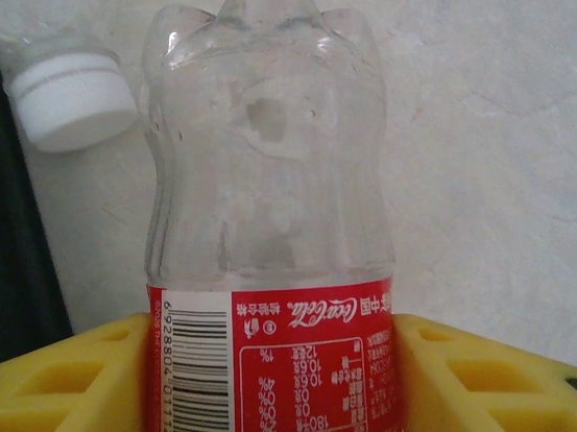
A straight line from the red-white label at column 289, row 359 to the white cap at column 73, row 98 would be 87 millimeters long.
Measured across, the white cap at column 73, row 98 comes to 30 millimeters.
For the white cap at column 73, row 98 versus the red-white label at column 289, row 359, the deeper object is the white cap.
